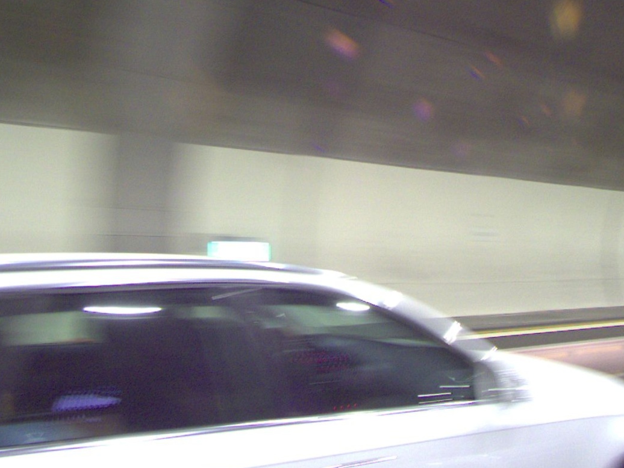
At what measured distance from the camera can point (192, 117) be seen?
9.38 m

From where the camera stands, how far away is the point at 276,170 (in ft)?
34.4

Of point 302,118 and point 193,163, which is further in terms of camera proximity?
point 302,118

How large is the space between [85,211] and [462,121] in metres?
7.60

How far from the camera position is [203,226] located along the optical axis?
32.3 ft

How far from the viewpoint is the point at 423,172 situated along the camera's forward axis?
12369 millimetres

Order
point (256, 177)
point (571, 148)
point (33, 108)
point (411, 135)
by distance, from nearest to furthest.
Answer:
point (33, 108), point (256, 177), point (411, 135), point (571, 148)

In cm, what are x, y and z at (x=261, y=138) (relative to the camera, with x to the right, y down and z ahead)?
(-88, -157, 1014)

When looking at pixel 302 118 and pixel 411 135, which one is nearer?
pixel 302 118

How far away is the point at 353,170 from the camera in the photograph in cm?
1140

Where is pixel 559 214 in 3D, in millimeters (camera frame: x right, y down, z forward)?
(6142, -469, 15209)

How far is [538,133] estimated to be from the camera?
13606 mm

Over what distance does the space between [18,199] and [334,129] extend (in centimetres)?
541

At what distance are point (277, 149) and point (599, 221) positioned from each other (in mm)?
10082

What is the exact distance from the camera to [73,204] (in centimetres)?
863

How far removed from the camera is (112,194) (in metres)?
8.99

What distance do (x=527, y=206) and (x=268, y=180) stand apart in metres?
7.12

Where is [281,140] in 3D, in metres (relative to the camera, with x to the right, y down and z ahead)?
(-0.54, -1.55, 10.34)

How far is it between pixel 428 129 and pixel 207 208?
15.8 ft

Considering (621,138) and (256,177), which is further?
(621,138)

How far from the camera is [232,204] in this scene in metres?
10.1

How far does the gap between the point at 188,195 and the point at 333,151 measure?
9.49 feet

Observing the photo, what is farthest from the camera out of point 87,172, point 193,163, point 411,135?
point 411,135
